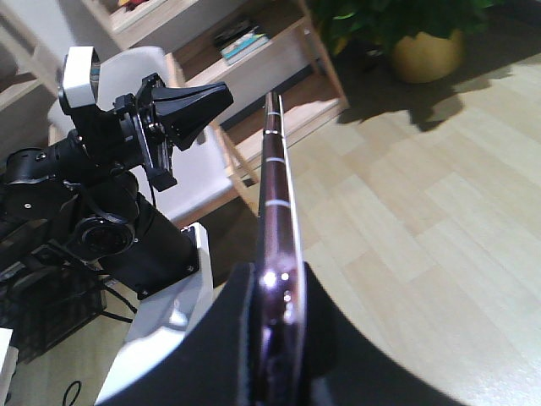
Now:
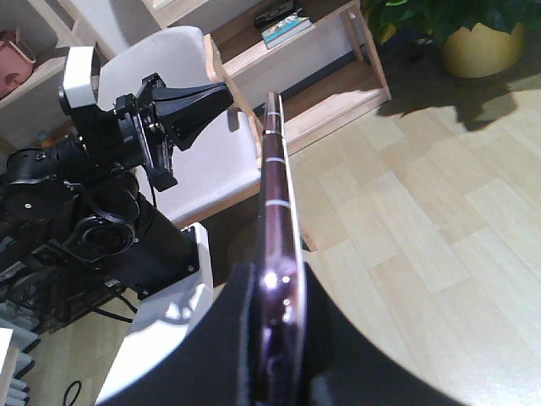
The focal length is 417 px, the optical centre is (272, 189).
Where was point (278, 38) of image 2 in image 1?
[237, 55]
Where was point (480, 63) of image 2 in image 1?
[427, 69]
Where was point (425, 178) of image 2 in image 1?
[387, 177]
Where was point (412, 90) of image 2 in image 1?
[368, 98]
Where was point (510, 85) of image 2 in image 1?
[455, 87]
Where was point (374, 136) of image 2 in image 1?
[337, 143]
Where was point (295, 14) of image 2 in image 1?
[252, 32]
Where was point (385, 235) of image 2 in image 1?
[355, 234]
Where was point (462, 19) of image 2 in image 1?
[406, 29]
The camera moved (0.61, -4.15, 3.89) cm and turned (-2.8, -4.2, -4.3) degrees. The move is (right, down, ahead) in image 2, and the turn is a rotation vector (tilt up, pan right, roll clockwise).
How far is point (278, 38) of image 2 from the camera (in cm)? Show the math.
Match in image 1: (237, 55)
Lens distortion: small
Without the rotation = (237, 55) rotated by (2.8, 4.2, 4.3) degrees = (278, 31)
Shift in y = 31 - 38 = -7 px, too small to triangulate
Depth ≈ 153.4 cm
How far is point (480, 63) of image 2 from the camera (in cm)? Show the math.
Match in image 1: (427, 69)
Lens distortion: small
Without the rotation = (427, 69) rotated by (2.8, 4.2, 4.3) degrees = (475, 56)
Shift in y = 56 - 63 = -7 px, too small to triangulate
Depth ≈ 158.2 cm
